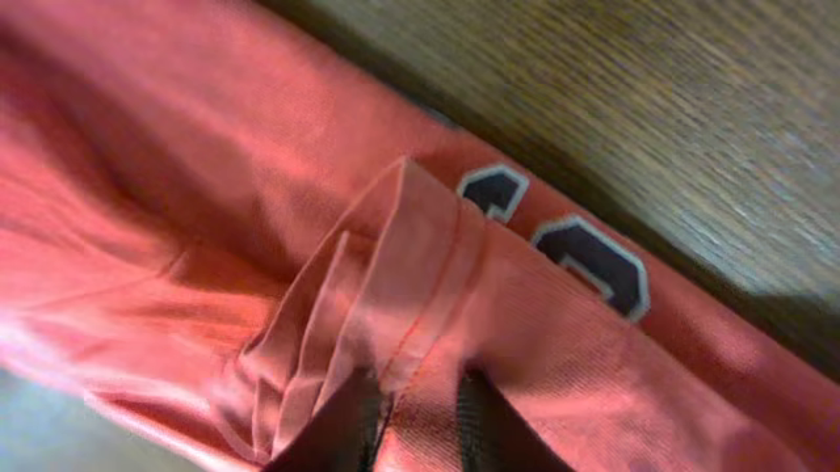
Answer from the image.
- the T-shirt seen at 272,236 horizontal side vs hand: Left
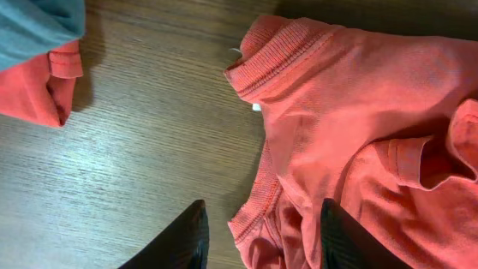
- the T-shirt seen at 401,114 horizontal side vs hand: Right
